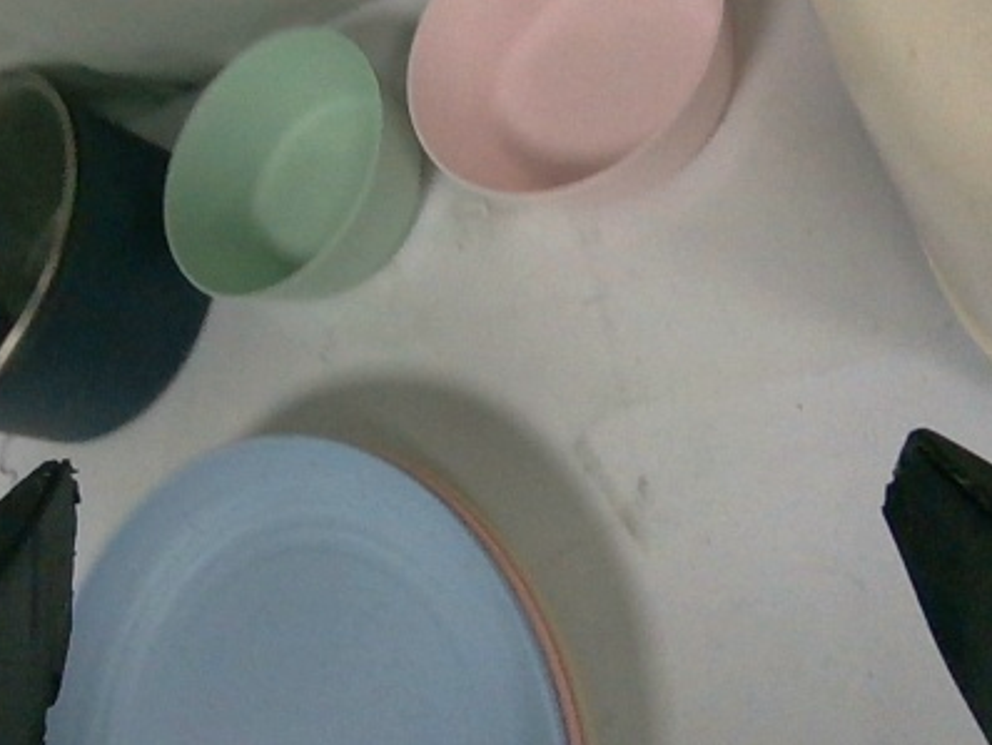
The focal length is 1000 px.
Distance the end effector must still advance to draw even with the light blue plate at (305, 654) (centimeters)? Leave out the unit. 16.0
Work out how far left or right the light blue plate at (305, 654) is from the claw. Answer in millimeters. left: 28
